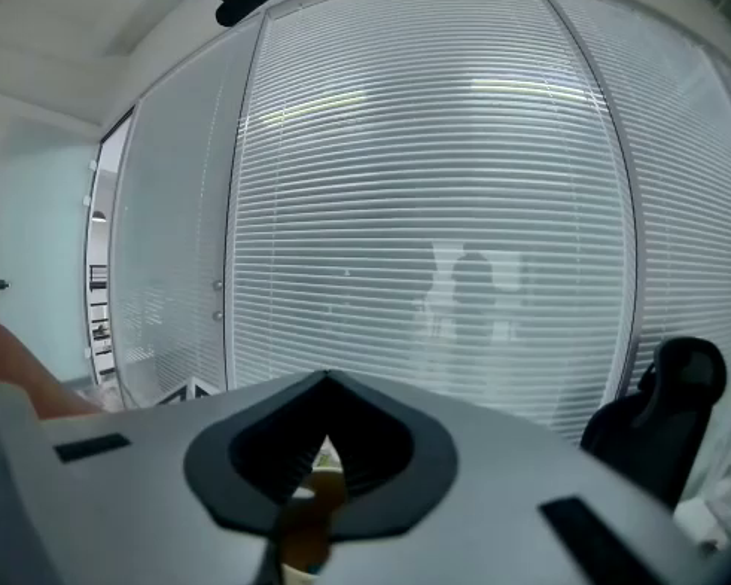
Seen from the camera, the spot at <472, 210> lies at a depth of 45.0 cm.
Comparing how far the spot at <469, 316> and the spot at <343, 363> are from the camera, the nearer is the spot at <469, 316>.
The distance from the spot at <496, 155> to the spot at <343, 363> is 61.2 cm.
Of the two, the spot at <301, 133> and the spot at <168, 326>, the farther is the spot at <168, 326>.
